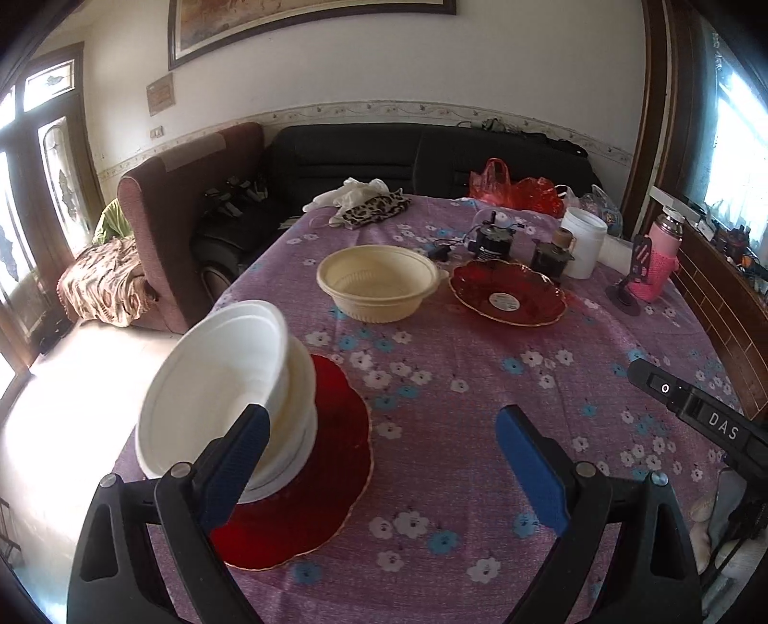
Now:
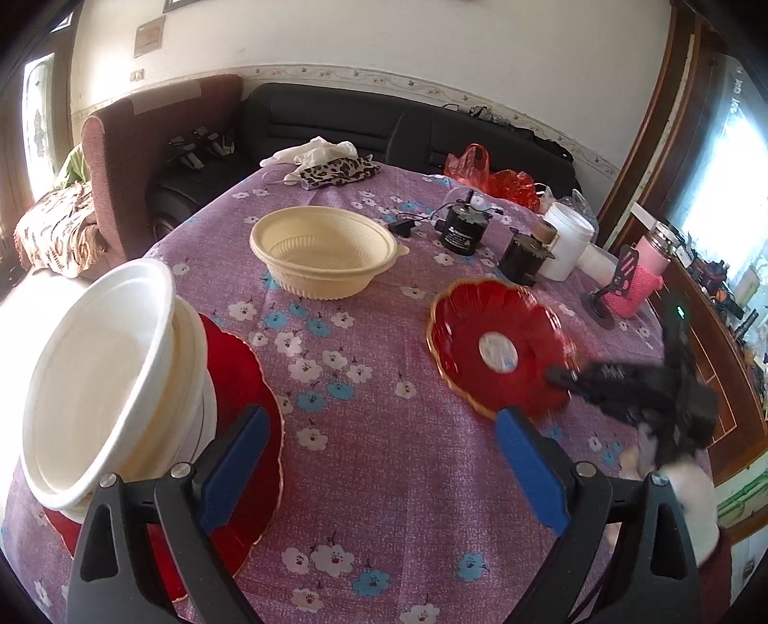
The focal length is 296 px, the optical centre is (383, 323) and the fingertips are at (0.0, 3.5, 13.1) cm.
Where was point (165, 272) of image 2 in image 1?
[272, 309]
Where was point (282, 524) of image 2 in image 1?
[368, 499]
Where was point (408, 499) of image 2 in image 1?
[469, 470]
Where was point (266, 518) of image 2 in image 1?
[356, 495]
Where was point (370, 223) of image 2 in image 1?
[412, 254]
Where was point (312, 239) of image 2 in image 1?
[367, 273]
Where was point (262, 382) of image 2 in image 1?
[353, 391]
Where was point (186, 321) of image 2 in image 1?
[294, 348]
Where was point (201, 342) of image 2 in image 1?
[309, 363]
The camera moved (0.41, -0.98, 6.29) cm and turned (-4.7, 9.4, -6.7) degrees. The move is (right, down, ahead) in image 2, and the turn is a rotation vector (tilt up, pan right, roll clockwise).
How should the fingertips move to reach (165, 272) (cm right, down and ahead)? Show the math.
In image 1: (272, 309)
Lens distortion: too large to triangulate
Depth by eye ≈ 11.4 cm
Right of the camera ≈ -10.7 cm
Down from the camera ≈ -2.5 cm
From the fingertips = (right, down, depth) - fingertips = (-10.7, -2.5, 11.4) - (0.0, 3.5, 13.1) = (-10.7, -6.0, -1.7) cm
Would the fingertips close on that exact spot? no
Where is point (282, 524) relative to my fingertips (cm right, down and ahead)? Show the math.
In image 1: (368, 499)
Lens distortion: too large to triangulate
Depth by eye ≈ 15.0 cm
Right of the camera ≈ -6.6 cm
Down from the camera ≈ 13.1 cm
From the fingertips = (right, down, depth) - fingertips = (-6.6, 13.1, 15.0) - (0.0, 3.5, 13.1) = (-6.6, 9.6, 1.9) cm
Would the fingertips close on that exact spot? no
